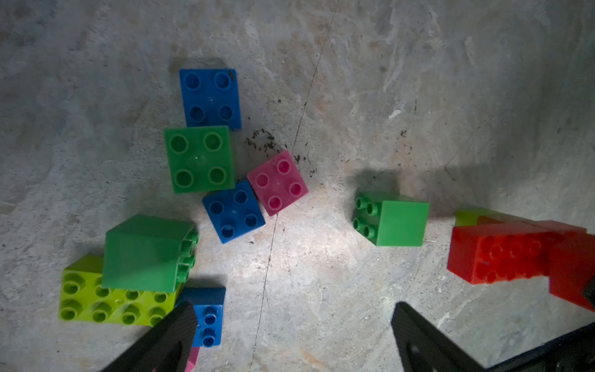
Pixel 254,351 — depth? 18.2 cm.
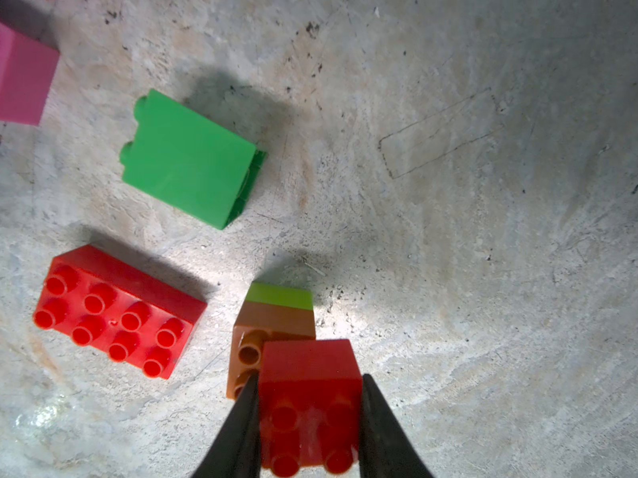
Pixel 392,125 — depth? 12.4 cm.
